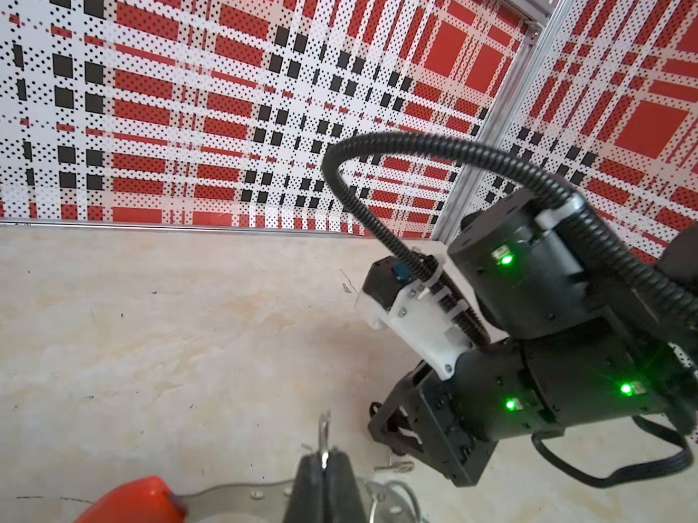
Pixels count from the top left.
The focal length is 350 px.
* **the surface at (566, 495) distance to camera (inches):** 14.3
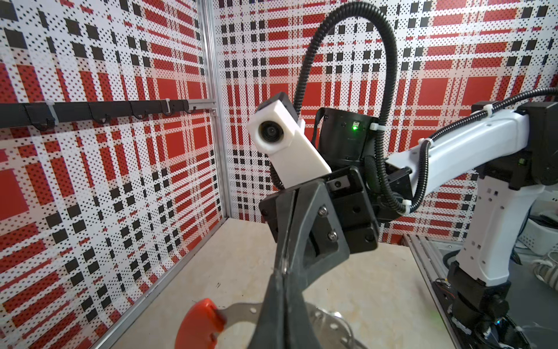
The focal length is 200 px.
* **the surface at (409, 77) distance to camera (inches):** 23.1
